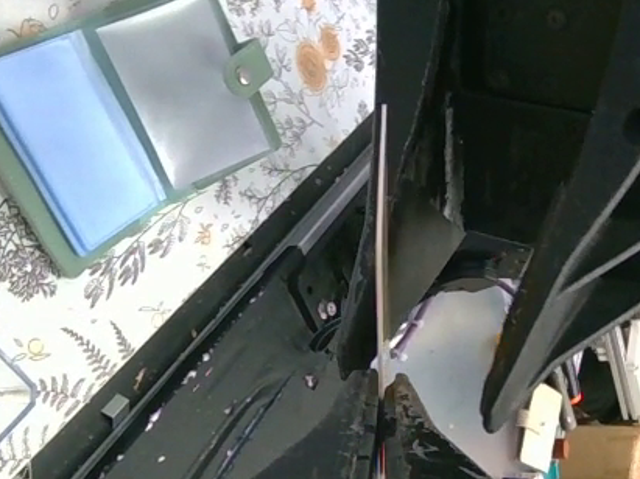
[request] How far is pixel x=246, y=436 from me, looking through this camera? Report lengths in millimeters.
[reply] ~418 mm
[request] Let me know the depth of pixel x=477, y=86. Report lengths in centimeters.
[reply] ~18.9 cm
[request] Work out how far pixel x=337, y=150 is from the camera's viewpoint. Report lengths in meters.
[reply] ~0.557 m
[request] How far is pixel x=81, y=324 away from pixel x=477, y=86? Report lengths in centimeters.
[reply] ~23.7 cm
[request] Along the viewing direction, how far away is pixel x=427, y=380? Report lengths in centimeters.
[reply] ~63.3 cm
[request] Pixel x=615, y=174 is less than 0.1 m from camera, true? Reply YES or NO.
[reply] NO
